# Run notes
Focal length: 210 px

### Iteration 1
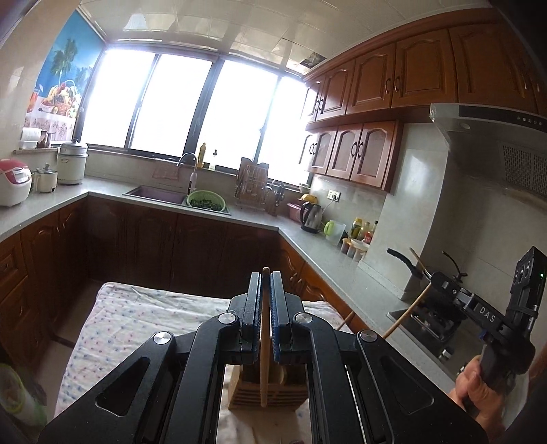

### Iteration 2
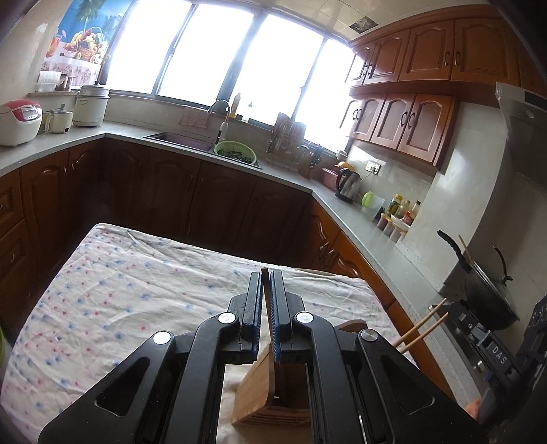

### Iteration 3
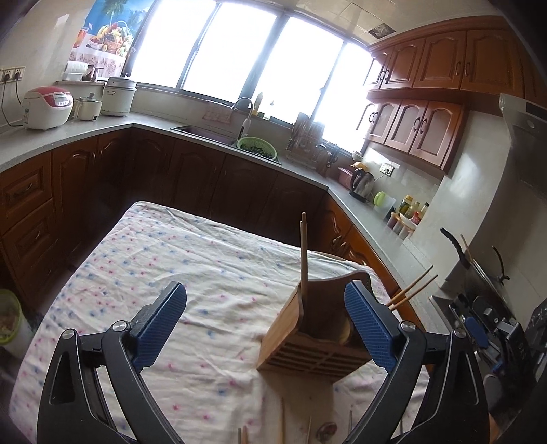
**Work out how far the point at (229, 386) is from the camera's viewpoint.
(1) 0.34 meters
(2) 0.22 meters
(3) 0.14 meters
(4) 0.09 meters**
(2) 0.22 meters

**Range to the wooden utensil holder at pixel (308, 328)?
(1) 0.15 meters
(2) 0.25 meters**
(2) 0.25 meters

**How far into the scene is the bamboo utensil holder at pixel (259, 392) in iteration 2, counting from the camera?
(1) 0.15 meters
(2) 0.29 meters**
(1) 0.15 meters

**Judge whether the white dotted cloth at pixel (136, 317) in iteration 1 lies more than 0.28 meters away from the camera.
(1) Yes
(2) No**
(1) Yes

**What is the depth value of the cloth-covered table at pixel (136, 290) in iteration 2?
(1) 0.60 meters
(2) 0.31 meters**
(2) 0.31 meters

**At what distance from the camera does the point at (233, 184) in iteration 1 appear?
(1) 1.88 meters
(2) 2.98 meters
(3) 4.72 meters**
(1) 1.88 meters

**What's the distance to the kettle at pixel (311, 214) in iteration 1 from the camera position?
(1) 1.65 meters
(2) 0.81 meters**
(1) 1.65 meters

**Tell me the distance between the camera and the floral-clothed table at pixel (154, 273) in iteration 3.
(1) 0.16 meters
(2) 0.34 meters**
(2) 0.34 meters

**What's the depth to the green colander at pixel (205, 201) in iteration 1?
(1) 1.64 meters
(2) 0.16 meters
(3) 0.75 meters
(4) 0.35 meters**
(1) 1.64 meters

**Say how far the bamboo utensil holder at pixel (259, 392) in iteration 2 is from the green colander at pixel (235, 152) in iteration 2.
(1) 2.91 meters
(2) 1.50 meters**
(2) 1.50 meters

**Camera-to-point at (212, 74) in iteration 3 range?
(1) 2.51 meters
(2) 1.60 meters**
(2) 1.60 meters

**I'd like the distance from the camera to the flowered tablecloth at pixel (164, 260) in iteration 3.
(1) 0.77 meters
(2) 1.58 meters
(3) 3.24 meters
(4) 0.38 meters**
(4) 0.38 meters

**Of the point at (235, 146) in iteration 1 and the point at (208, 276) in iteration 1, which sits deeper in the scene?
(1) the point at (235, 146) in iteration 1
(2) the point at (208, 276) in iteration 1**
(1) the point at (235, 146) in iteration 1

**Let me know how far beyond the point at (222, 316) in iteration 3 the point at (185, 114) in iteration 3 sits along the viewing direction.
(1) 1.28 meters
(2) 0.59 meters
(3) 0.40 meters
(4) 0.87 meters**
(1) 1.28 meters

